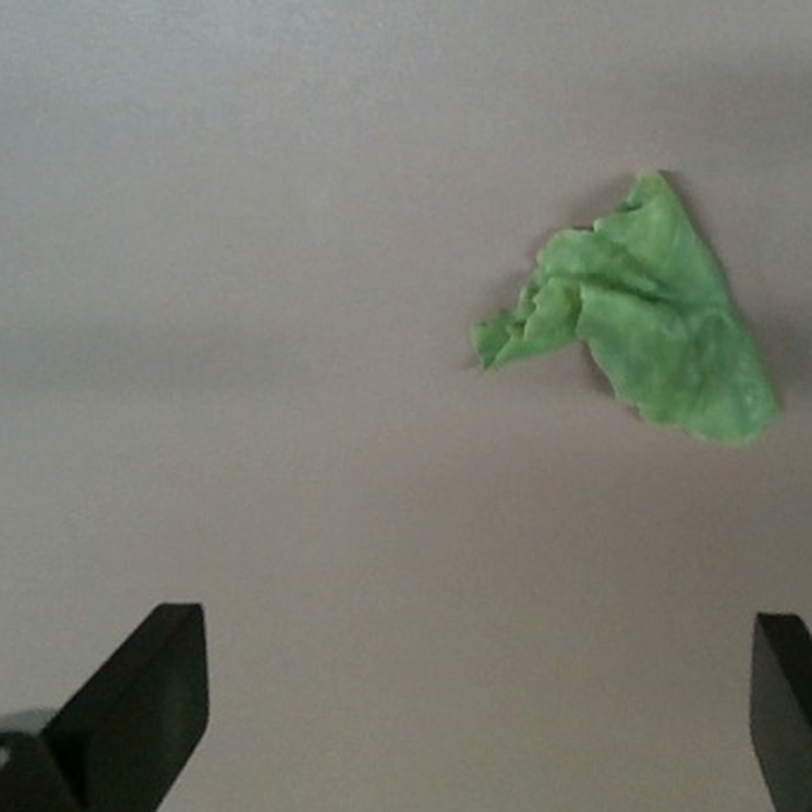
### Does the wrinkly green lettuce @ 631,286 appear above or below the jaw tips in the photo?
Above.

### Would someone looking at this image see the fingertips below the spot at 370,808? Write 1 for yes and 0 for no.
0.

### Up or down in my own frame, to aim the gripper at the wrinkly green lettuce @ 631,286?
Up.

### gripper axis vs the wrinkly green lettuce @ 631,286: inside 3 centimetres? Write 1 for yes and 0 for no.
0

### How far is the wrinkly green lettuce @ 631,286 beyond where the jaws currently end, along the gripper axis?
191 millimetres.

